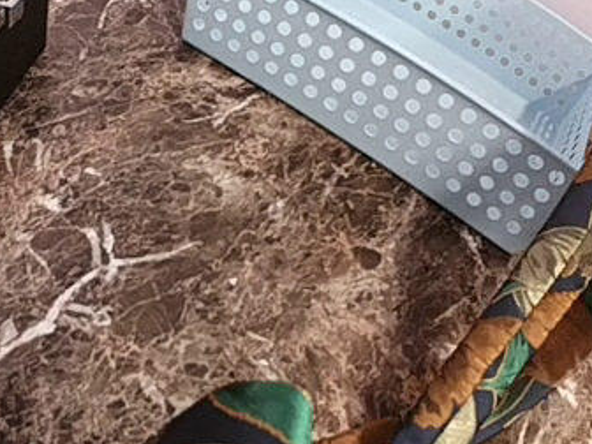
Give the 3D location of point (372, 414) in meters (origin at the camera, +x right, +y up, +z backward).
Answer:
(0.036, -0.088, -0.268)

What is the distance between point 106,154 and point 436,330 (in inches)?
7.89

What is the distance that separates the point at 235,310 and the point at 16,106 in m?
0.175

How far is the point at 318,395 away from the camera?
0.266 metres

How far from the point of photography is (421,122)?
34.3 cm

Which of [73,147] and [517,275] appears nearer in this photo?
[517,275]

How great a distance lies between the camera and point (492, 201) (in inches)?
13.77

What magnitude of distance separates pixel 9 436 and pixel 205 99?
23.3cm

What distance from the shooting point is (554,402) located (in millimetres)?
304

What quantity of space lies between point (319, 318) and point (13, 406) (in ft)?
0.489

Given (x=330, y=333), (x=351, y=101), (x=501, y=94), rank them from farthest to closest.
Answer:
1. (x=501, y=94)
2. (x=351, y=101)
3. (x=330, y=333)

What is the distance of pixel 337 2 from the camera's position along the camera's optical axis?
0.512 metres

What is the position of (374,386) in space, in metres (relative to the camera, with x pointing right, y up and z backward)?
(0.038, -0.078, -0.278)

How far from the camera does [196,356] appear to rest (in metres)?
0.260

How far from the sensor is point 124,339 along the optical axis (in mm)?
254

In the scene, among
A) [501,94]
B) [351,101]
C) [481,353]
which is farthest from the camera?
[501,94]

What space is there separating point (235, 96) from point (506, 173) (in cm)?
17.5

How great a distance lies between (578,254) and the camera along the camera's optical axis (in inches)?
9.20

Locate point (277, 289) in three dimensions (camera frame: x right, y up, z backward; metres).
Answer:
(-0.009, -0.033, -0.296)

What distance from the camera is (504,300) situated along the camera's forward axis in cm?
22.5

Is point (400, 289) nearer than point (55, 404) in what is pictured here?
No

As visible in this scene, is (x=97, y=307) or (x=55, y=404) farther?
(x=97, y=307)

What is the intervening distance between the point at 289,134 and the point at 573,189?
184 millimetres
